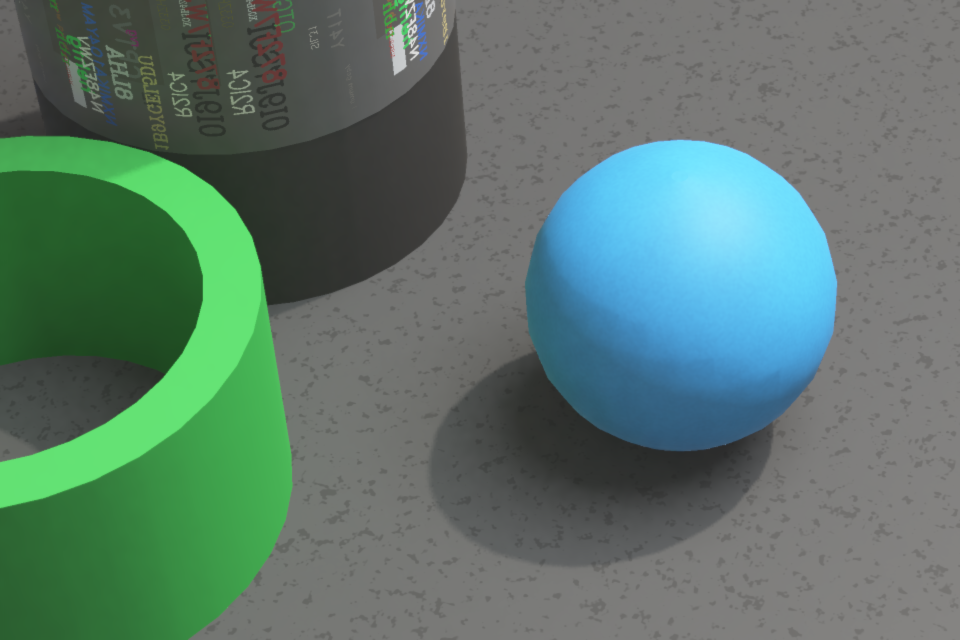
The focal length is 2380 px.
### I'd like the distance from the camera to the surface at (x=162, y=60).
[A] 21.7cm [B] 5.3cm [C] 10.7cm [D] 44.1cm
[D] 44.1cm

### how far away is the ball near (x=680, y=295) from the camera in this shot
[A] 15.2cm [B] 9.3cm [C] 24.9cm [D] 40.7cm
[D] 40.7cm

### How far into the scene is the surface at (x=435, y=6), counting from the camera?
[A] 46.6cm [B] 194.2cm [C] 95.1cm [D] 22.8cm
[A] 46.6cm

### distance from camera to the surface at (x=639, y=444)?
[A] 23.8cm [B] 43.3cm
[B] 43.3cm

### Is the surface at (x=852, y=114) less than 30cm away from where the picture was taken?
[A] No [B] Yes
[A] No

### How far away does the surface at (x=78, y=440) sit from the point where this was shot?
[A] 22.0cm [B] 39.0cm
[B] 39.0cm

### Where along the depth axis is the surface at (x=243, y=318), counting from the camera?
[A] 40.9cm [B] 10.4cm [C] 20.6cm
[A] 40.9cm

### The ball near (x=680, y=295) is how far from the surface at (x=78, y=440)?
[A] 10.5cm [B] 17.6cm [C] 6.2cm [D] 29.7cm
[A] 10.5cm

